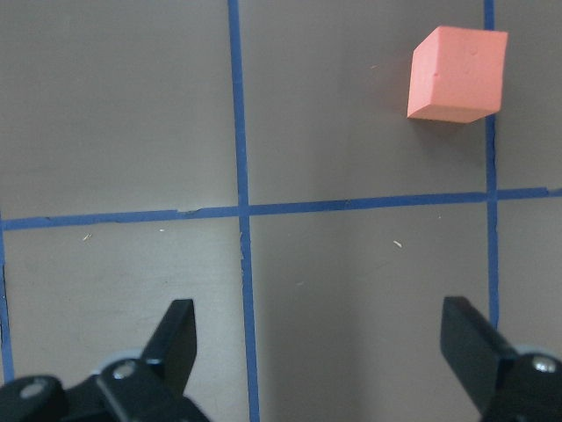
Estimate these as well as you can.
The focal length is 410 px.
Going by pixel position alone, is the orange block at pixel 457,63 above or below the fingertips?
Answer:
above
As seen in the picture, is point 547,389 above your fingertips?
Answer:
no
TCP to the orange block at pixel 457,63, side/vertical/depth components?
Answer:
right 4.8 inches, up 4.6 inches, forward 8.0 inches
